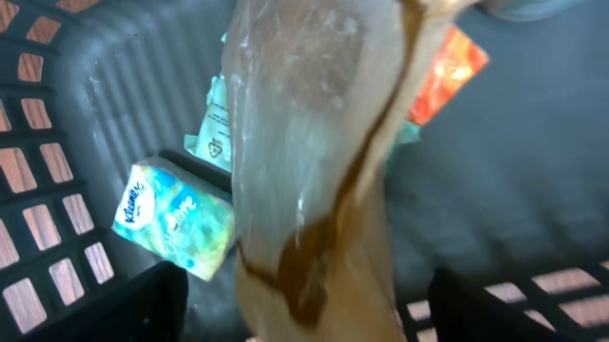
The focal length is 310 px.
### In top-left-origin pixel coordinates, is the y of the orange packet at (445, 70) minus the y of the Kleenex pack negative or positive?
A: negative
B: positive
A

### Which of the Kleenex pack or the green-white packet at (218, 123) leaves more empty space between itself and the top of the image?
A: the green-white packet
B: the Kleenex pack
B

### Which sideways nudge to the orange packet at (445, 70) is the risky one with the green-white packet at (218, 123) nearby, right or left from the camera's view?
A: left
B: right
A

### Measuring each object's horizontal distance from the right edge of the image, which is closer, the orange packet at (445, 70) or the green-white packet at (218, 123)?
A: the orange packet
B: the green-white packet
A

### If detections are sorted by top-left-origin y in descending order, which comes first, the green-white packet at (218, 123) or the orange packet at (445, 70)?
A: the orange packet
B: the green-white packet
B

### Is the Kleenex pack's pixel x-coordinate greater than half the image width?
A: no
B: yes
A

